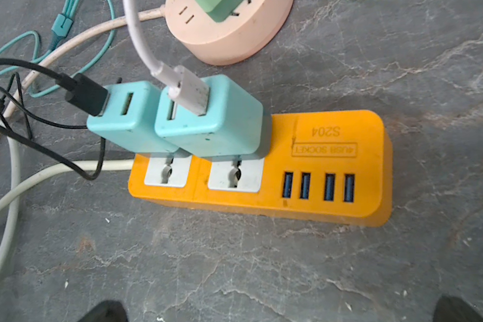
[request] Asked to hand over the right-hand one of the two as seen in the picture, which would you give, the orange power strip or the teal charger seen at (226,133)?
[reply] The orange power strip.
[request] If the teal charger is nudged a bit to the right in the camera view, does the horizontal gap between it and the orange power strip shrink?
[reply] Yes.
